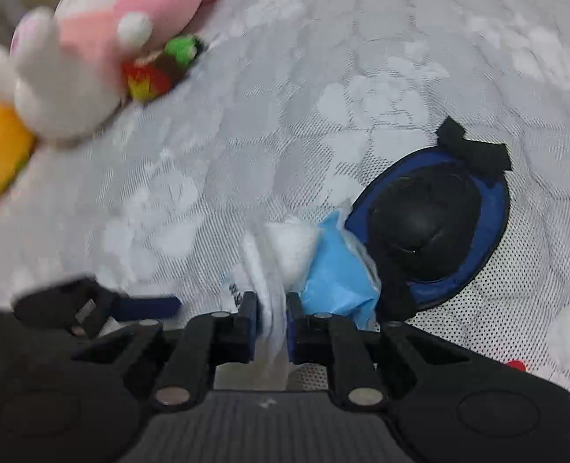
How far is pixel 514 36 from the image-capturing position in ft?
0.843

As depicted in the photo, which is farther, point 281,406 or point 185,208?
point 185,208

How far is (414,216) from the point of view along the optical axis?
0.634 ft

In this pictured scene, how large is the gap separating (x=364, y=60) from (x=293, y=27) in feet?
0.450

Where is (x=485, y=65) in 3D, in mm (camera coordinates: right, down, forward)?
(204, -164, 254)

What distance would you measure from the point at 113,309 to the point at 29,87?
341mm

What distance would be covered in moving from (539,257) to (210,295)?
24.6cm

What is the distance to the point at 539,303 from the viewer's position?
0.164 metres

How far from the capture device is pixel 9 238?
1.296ft

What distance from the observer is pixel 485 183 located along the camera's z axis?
7.57 inches

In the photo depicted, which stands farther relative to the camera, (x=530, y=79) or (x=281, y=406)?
(x=530, y=79)

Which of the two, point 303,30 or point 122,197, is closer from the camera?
point 122,197

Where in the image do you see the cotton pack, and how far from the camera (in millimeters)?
(273,315), 129 millimeters

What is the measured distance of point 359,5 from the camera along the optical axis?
359 mm

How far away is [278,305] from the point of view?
0.429ft

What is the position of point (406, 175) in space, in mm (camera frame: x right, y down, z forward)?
(84, -39, 215)

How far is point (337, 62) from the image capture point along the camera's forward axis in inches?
12.48

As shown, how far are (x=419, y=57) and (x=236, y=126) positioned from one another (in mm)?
205
